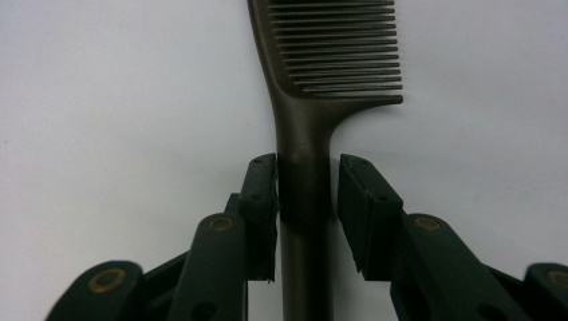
Q: Q: distance between the spot at (x=188, y=189) and the spot at (x=436, y=96) (inches)?
A: 4.0 in.
Q: Where along the depth axis is the spot at (x=188, y=189), counting from the camera (inches)?
A: 4.6 in.
Q: How much is the distance from the spot at (x=208, y=114) to the spot at (x=15, y=18) (inches)?
A: 3.3 in.
Q: What distance is the spot at (x=208, y=114) from the camera at (inches)?
A: 4.5 in.
Q: Give the 3D distance separating the spot at (x=338, y=106) and the spot at (x=158, y=159). I need it in inches.
A: 2.9 in.
Q: Checking: how far is the spot at (x=158, y=159) from my camera right now (inches)?
A: 4.6 in.
Q: For this image, determine the depth of the spot at (x=55, y=169). I need it in inches.
A: 4.7 in.
Q: camera to the spot at (x=338, y=106) distance pls
I need it in inches.
A: 3.3 in.
